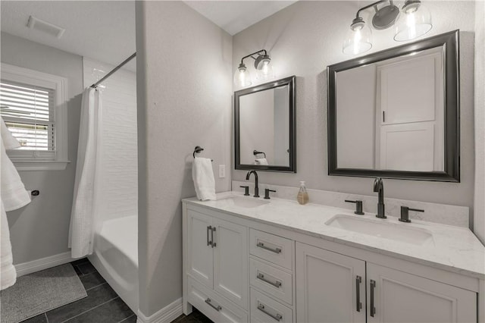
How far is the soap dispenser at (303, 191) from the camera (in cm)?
159.1
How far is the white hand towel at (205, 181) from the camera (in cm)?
169.3
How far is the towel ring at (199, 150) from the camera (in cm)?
178.4
